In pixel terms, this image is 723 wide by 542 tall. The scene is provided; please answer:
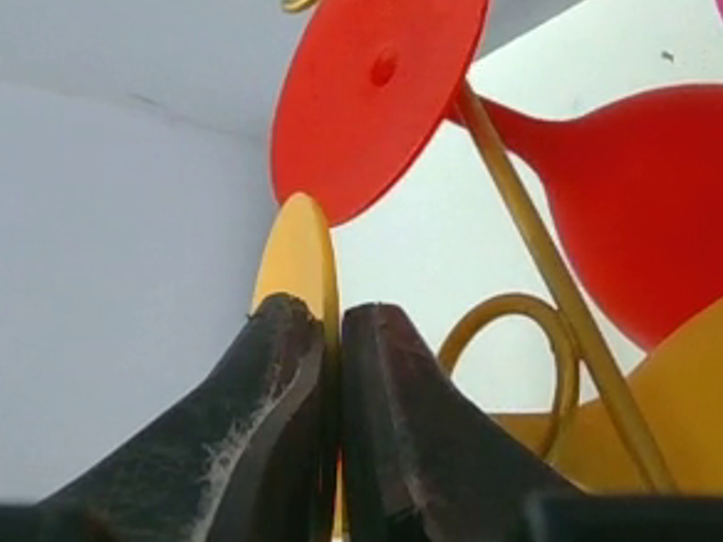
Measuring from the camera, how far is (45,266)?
1.026m

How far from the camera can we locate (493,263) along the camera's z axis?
775 mm

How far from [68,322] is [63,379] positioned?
0.054 metres

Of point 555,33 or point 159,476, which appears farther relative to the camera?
point 555,33

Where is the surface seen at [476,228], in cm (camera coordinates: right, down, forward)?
(8.6, -3.3, 79.9)

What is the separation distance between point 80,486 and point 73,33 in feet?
2.905

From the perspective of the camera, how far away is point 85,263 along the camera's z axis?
104.5cm

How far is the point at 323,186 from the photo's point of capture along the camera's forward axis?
221 mm

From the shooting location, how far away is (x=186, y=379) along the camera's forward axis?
1081mm

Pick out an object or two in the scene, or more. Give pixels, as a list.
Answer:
- gold rack wire [541, 266]

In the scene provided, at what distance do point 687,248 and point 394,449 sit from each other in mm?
185

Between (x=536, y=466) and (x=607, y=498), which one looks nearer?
(x=607, y=498)

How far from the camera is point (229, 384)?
0.104 m

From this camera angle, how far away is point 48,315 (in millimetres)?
1022

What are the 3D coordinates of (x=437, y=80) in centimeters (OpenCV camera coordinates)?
(1.4, -3.6, 20.0)

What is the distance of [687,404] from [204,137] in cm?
98.7

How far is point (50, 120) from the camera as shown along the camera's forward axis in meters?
1.048

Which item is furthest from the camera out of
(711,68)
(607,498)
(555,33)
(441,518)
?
(555,33)
